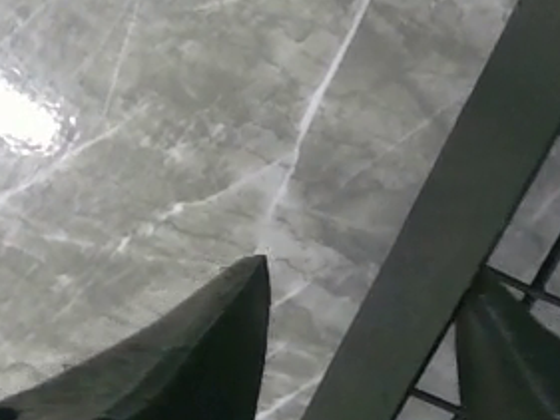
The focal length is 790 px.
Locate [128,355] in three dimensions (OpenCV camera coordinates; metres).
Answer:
(-0.018, 0.018, 0.100)

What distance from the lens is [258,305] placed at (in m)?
0.128

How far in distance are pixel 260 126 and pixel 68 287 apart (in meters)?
0.064

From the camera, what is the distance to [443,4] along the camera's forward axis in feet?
0.579

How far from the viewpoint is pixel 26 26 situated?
0.599ft

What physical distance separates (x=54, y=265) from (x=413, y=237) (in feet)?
0.296

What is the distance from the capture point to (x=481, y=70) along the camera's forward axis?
180 mm

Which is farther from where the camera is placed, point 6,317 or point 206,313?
point 6,317

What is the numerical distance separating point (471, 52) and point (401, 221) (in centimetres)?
4.5

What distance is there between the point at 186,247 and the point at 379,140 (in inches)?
2.17

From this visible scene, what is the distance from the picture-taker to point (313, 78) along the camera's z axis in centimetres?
18.4

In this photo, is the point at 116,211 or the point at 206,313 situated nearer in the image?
the point at 206,313

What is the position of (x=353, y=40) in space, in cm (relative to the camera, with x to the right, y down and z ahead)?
(1.7, -3.9, 18.0)

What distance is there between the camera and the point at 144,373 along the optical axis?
0.092m

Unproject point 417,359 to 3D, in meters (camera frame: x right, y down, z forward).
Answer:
(0.023, 0.025, 0.128)

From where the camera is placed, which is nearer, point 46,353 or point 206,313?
point 206,313

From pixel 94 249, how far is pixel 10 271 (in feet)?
0.071

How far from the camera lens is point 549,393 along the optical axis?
8.1cm

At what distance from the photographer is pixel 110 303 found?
207 millimetres

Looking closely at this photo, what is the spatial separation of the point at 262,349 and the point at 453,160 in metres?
0.062

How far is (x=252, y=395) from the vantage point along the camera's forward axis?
0.412 ft
